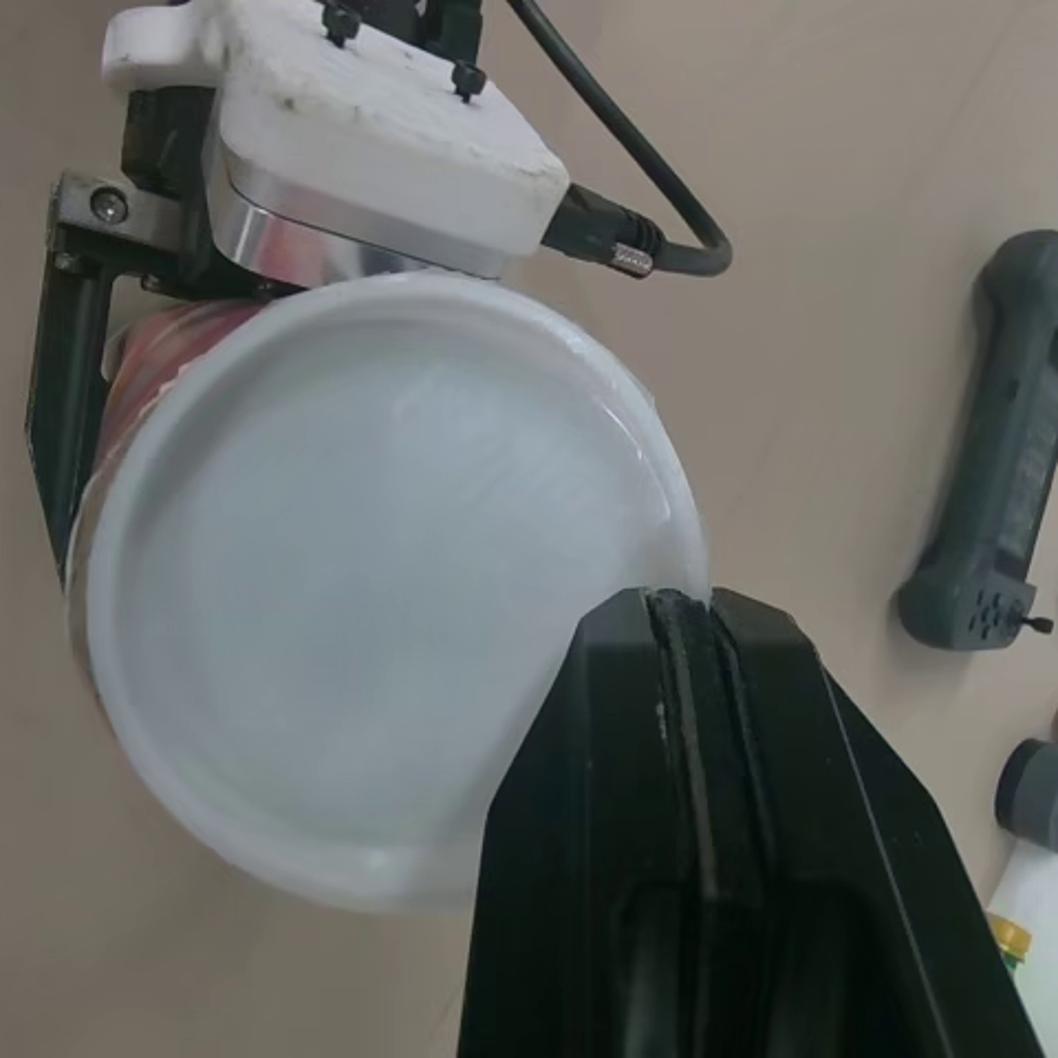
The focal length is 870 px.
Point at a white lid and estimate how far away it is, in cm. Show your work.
Location: (364, 527)
Edges: (181, 820), (569, 324)
Size in the image = sqrt((569 - 181)^2 + (820 - 324)^2) = 630 px
Actual size ≈ 6.6 cm
Distance from the camera = focal length * actual size / size in the image = 870 * 6.6 / 630 = 9.1 cm
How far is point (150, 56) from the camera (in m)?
0.14
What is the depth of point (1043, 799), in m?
0.53
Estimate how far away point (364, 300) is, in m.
0.09
